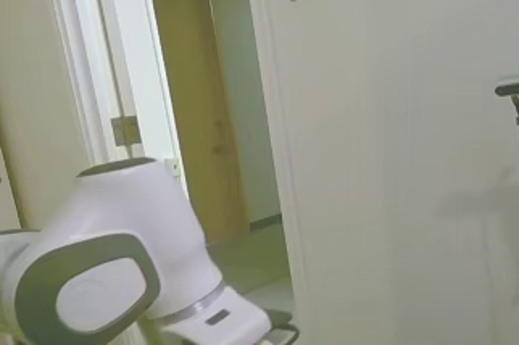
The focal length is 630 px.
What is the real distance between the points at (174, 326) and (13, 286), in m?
0.13
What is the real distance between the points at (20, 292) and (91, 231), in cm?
6.8
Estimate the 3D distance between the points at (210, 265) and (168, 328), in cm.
6.6
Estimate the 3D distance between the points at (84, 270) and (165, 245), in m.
0.08
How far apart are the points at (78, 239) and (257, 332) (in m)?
0.16
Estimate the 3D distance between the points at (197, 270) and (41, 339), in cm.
13.8
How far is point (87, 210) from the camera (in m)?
0.50
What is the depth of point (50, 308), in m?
0.46
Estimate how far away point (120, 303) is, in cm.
48.8
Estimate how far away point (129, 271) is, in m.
0.49
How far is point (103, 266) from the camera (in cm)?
47.8
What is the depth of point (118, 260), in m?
0.48
